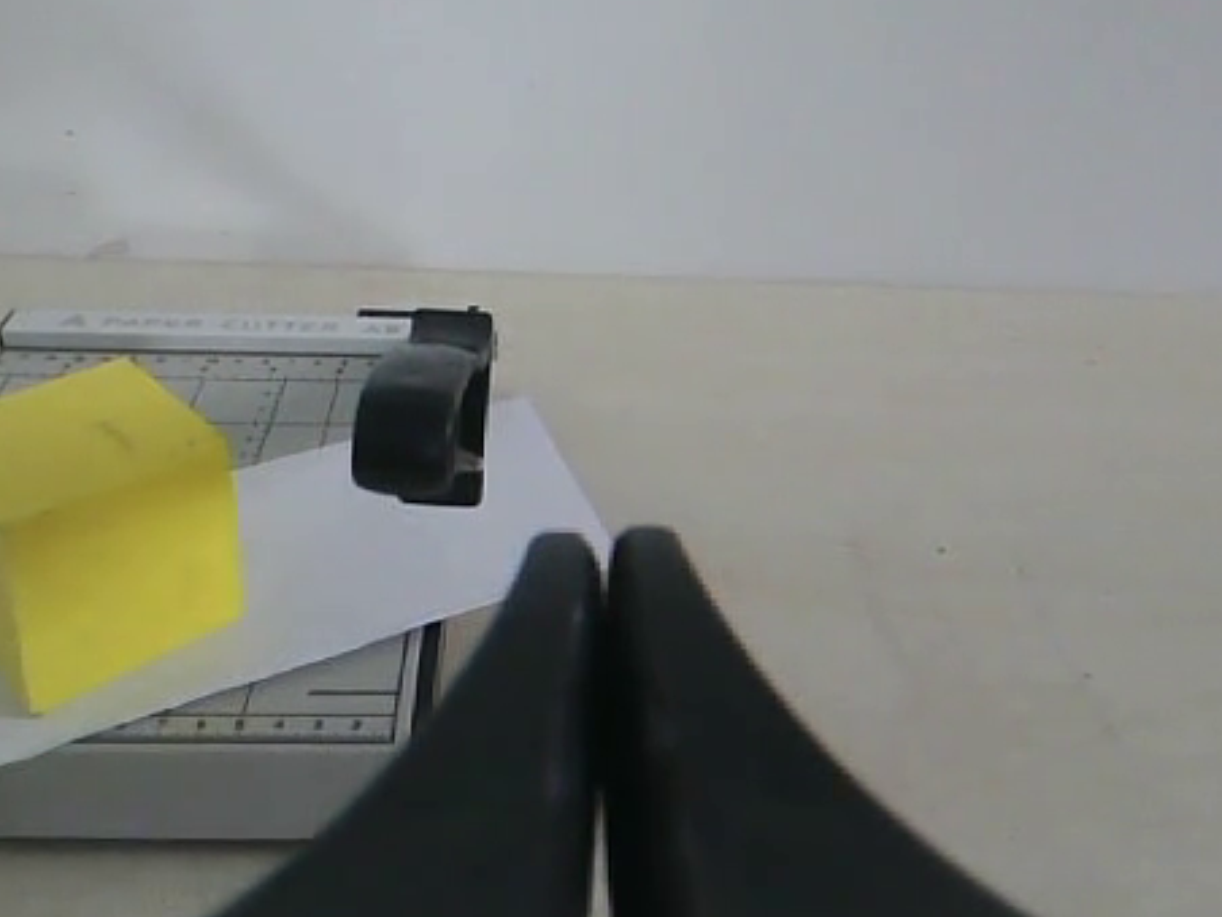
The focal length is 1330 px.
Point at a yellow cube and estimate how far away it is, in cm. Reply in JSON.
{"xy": [79, 493], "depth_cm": 33.5}
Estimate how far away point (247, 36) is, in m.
0.613
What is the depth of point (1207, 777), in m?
0.393
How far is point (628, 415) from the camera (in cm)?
55.8
